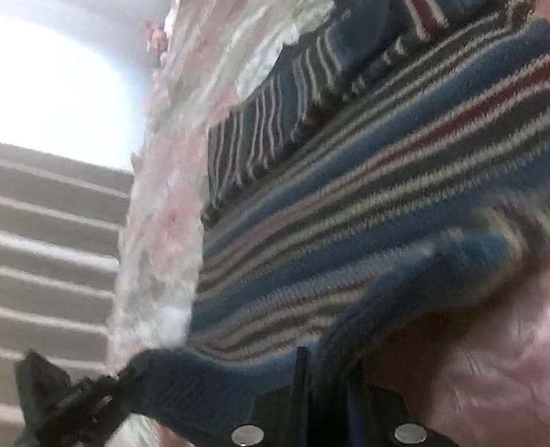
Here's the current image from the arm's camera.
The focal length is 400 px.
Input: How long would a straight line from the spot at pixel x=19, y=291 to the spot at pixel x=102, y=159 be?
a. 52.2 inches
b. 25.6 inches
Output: b.
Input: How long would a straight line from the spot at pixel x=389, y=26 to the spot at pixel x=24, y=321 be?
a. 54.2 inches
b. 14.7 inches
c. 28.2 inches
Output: a.
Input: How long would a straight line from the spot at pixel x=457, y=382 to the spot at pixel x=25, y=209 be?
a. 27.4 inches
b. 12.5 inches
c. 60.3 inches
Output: c.
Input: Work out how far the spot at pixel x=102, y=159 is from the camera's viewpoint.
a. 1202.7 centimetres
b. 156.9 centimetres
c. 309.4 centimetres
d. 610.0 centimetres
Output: b.
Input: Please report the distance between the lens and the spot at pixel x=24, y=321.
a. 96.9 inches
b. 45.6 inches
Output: b.
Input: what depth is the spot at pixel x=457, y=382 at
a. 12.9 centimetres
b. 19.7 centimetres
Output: b.
